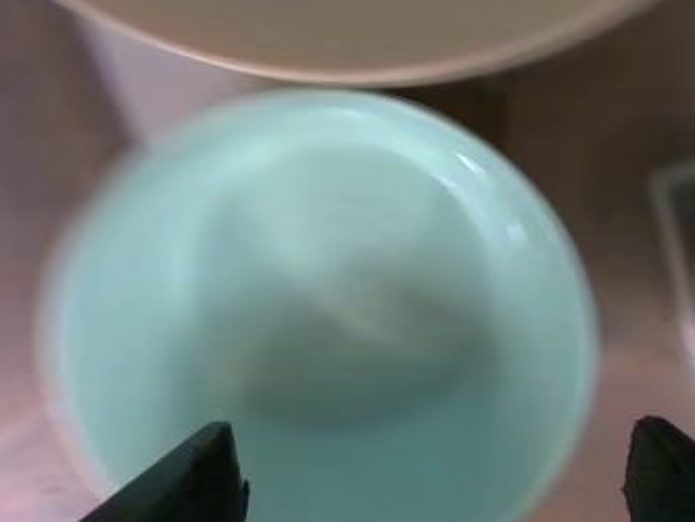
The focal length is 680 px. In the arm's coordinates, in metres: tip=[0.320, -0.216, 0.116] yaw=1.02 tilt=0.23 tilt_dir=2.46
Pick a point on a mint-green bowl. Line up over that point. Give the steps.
Mint-green bowl: at (360, 274)
Going straight down, the gripper lands at: (429, 250)
Offset right in the image ≈ -0.021 m
Offset up in the image ≈ -0.008 m
Image right, in the arm's axes = (cos(yaw), sin(yaw)) = (cos(1.02), sin(1.02)) = (0.523, 0.852)
Image up, in the arm's axes = (-sin(yaw), cos(yaw)) = (-0.852, 0.523)
Move = offset right · image right + offset up · image up = -0.021 · (0.523, 0.852) + (-0.008) · (-0.852, 0.523) = (-0.004, -0.022) m
Target = tip + move = (0.320, -0.216) + (-0.004, -0.022) = (0.316, -0.238) m
Distance to move = √((-0.004)² + (-0.022)²) = 0.022 m
Lined up before the move (within 0.02 m)? 0.022 ≥ 0.02, so no
